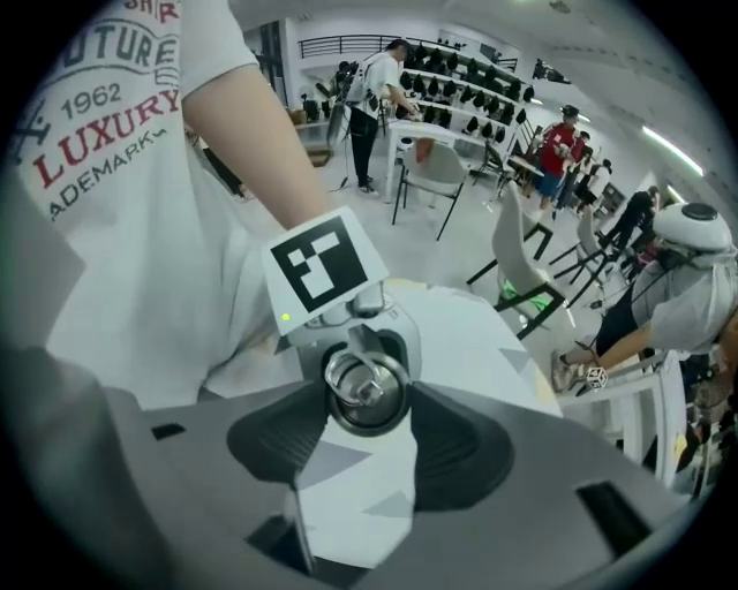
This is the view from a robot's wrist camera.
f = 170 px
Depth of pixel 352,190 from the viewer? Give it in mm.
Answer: Approx. 1810 mm.
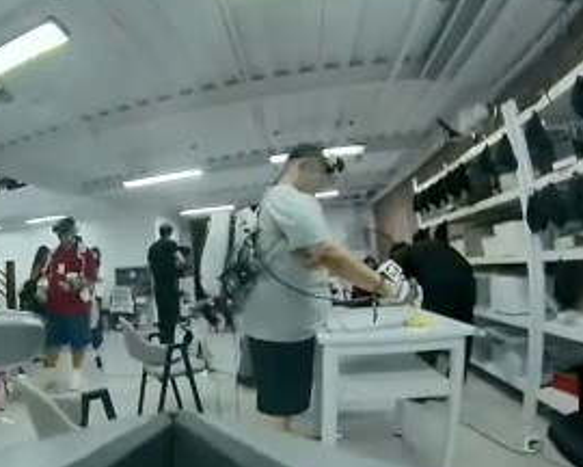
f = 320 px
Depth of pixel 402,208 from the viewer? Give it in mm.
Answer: Approx. 5411 mm.
